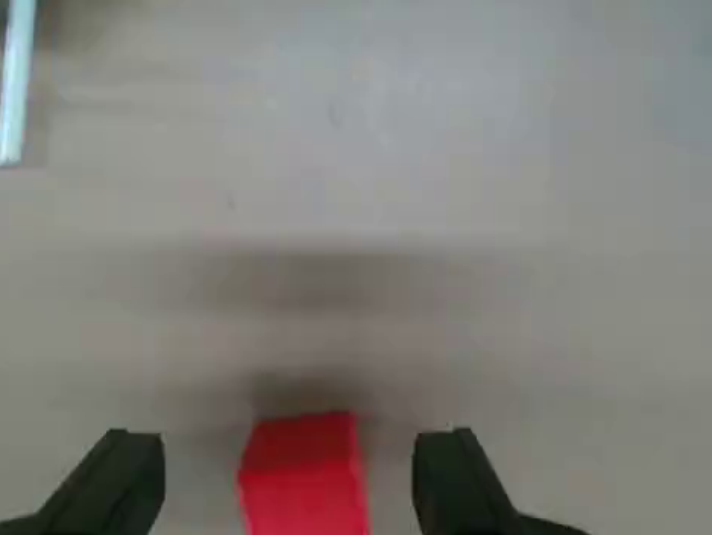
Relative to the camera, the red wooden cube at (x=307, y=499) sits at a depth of 9.0 in.
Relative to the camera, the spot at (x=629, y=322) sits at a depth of 10.9 in.
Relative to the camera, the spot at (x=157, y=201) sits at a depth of 10.3 in.
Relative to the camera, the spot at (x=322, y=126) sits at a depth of 10.2 in.
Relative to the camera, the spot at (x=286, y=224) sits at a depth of 10.4 in.
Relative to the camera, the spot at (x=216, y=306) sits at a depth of 10.6 in.
